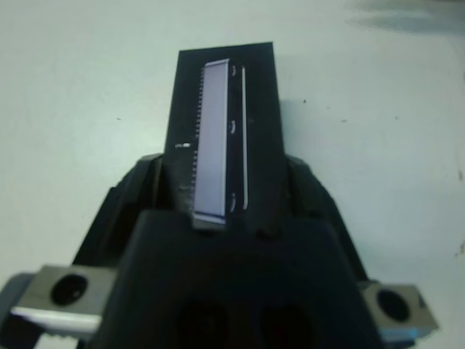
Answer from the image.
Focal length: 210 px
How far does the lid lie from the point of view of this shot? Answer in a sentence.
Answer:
The picture puts the lid at a depth of 10.4 centimeters.
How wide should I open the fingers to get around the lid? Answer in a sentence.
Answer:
To fit around the lid, the fingers should spread 5.5 centimeters.
